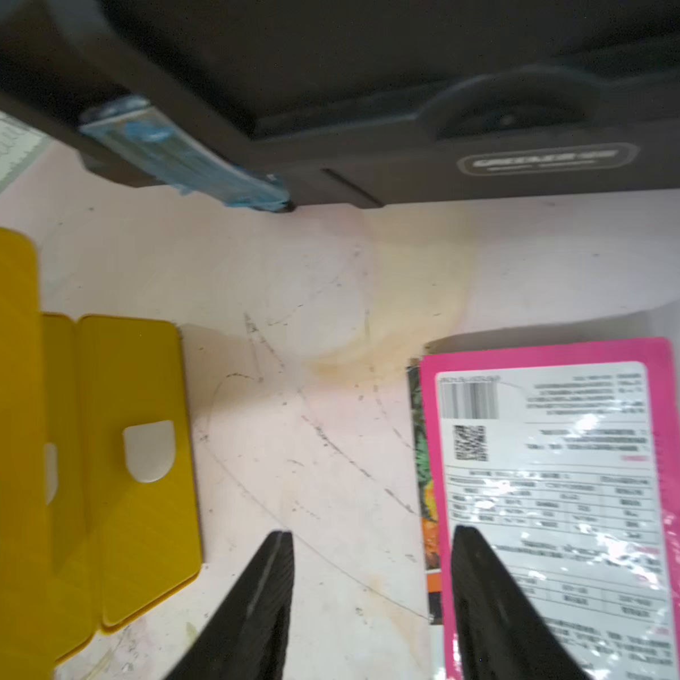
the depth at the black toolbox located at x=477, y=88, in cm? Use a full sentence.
Measured from the camera, the black toolbox located at x=477, y=88 is 10.0 centimeters away.
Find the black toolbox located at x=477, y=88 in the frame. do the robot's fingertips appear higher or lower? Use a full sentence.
In the frame, the robot's fingertips appear lower than the black toolbox located at x=477, y=88.
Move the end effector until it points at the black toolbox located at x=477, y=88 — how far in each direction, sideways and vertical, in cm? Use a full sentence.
Depth aside, aligning with the black toolbox located at x=477, y=88 needs a move of 2.8 centimeters to the right and 9.7 centimeters up.
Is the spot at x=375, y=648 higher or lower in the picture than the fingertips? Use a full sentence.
The spot at x=375, y=648 is lower in the picture.
